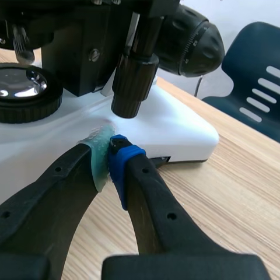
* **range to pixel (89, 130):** 17.7 centimeters
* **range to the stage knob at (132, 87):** 15.2 centimeters
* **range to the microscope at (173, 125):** 23.6 centimeters
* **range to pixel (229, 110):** 107.2 centimeters
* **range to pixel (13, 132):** 14.3 centimeters
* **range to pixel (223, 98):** 111.8 centimeters
